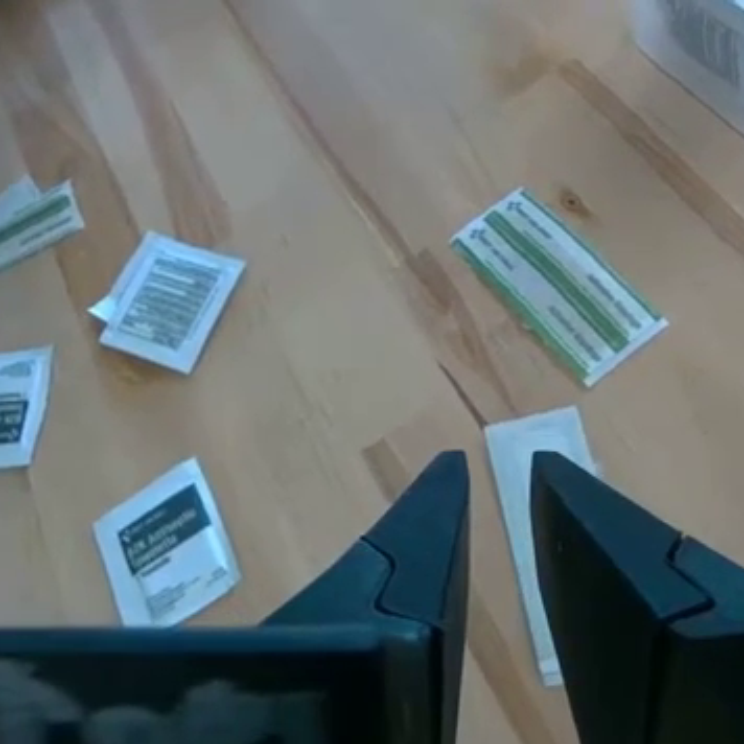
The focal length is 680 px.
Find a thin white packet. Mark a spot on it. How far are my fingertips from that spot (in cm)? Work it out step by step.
Where the fingertips would meet: at (514, 487), depth ≈ 10.9 cm
Thin white packet: at (166, 550), depth ≈ 26.0 cm
Ahead = object depth − fingertip depth = 26.0 − 10.9 = 15.1 cm
Right of the fingertips ≈ -11.9 cm
Down from the fingertips ≈ 5.1 cm
Total distance = √(ahead² + right² + down²) = √(15.1² + (-11.9)² + 5.1²) = 19.9 cm
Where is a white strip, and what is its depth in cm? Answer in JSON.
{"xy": [546, 431], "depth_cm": 24.8}
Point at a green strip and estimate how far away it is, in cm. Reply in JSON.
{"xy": [538, 258], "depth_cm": 27.6}
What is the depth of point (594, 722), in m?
0.080
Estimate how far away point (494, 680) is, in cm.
22.0
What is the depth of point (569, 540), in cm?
8.5
